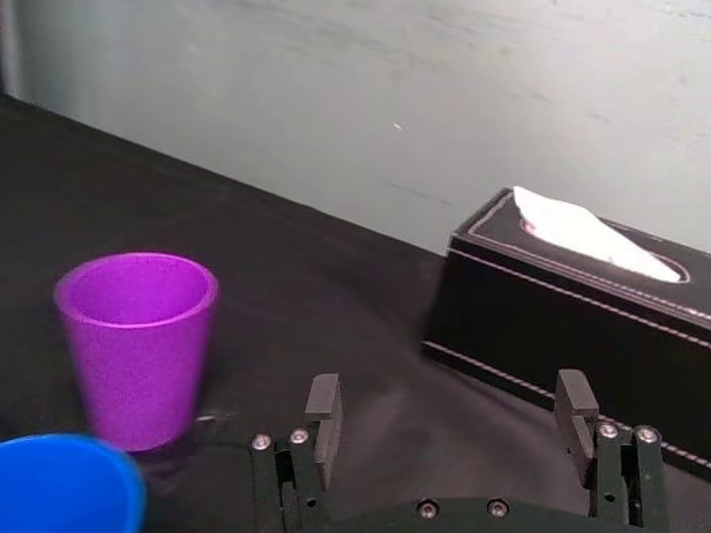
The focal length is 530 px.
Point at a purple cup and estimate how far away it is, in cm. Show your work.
Position in the image: (135, 309)
Endpoints: (125, 254), (178, 438)
Apparent size = √((178 - 125)² + (438 - 254)²) = 191 px
True size ≈ 9.8 cm
Distance from the camera = focal length · true size / apparent size = 530 · 9.8 / 191 = 27.2 cm
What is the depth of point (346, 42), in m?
0.778
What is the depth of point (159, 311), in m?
0.285
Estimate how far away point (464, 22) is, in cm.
69.8
